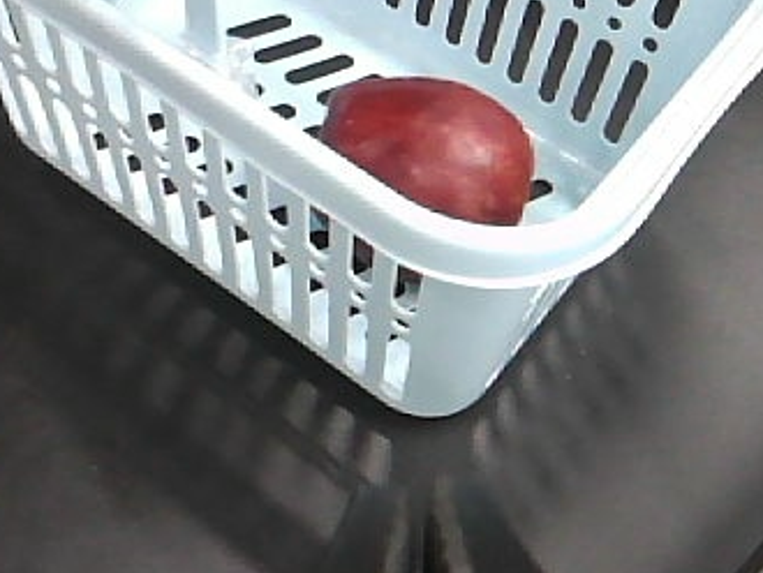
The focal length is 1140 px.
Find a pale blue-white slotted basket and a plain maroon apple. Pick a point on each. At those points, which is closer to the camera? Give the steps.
Pale blue-white slotted basket: pixel (636, 220), depth ≈ 31.2 cm
Plain maroon apple: pixel (428, 146), depth ≈ 40.1 cm
Comparison: 31.2 < 40.1
Closer: pale blue-white slotted basket
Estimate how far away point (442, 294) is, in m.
0.336
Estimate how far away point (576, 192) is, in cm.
48.7
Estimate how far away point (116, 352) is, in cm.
42.6
